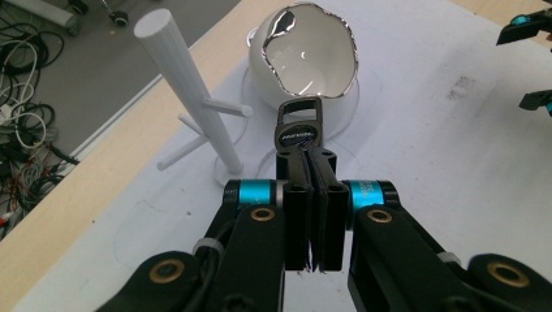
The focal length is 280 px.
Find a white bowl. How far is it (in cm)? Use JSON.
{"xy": [309, 59], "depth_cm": 38.7}
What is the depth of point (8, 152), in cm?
109.2
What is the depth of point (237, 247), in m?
0.06
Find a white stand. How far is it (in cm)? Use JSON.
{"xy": [189, 91], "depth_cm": 19.1}
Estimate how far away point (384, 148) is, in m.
0.38
